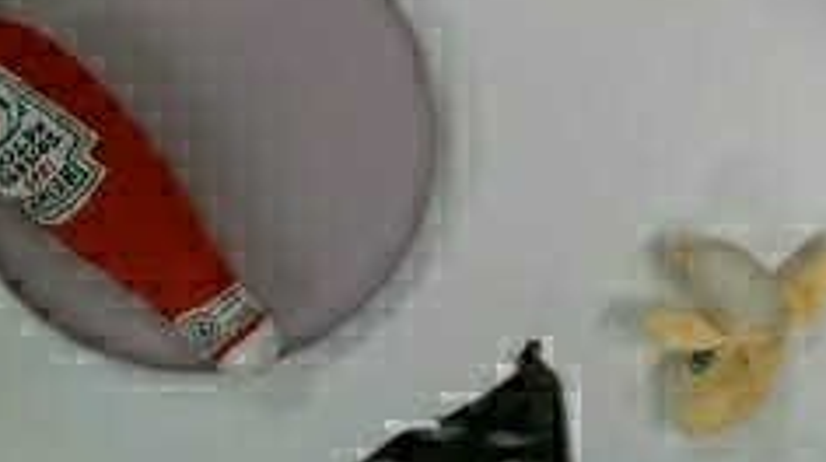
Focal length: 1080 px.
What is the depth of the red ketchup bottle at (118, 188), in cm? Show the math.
True size ≈ 5.9 cm
Edges: (64, 243), (155, 152)
Size in the image = √((155 - 64)² + (243 - 152)²) = 129 px
Distance from the camera = focal length · true size / size in the image = 1080 · 5.9 / 129 = 49.4 cm
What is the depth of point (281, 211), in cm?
55.3
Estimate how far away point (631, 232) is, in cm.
56.6
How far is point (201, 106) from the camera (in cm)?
55.3
